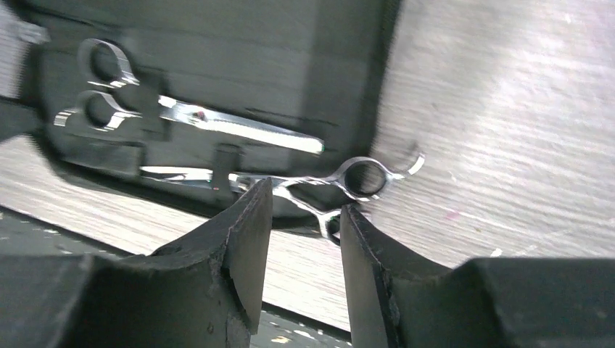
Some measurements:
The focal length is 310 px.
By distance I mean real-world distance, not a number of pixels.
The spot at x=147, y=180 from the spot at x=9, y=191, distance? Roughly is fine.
I'd say 14 centimetres.

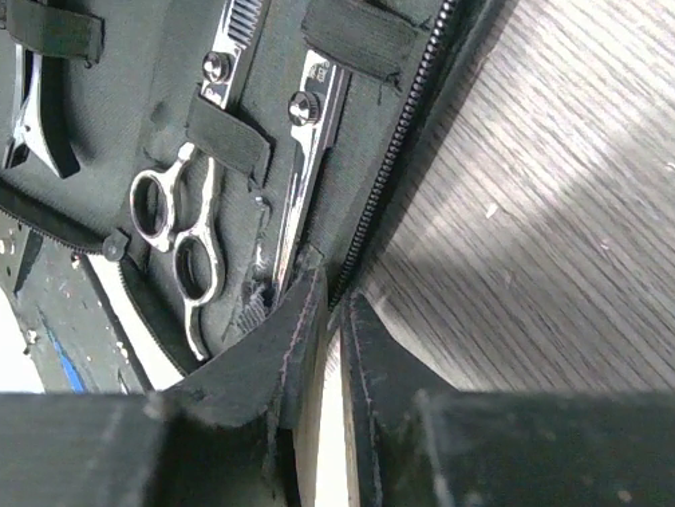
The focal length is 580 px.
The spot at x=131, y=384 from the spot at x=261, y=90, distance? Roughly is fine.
I'd say 17 centimetres.

